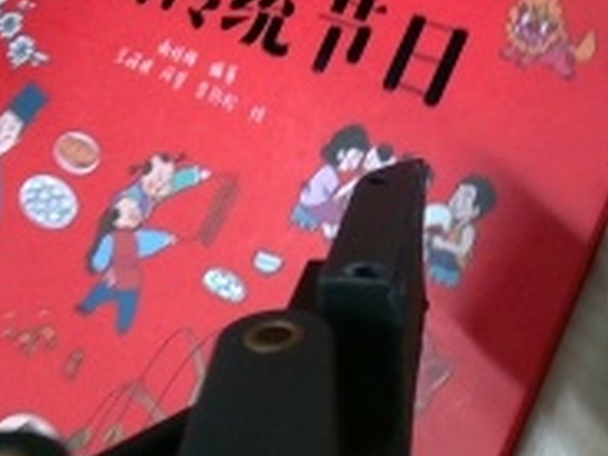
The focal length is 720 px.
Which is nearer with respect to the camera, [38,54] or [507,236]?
[507,236]

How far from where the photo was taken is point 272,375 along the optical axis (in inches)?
2.60

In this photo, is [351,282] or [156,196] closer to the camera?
[351,282]

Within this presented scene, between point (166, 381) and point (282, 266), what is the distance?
0.100 ft

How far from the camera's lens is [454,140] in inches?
5.11

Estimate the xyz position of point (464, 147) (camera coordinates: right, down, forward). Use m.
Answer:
(0.029, -0.015, 0.129)

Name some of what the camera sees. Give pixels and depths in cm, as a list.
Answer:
- cover (249, 14): 15.4 cm

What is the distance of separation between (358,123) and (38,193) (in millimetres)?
77

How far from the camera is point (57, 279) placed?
0.167m

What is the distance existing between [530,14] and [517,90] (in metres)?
0.015

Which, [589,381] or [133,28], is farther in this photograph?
[133,28]

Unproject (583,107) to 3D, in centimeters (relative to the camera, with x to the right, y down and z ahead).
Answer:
(4.9, -2.1, 11.9)

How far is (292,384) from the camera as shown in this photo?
64mm

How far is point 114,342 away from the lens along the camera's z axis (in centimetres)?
15.8

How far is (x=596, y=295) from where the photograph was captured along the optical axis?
117mm

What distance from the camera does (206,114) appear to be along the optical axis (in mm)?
155

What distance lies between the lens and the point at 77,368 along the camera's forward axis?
16.1cm
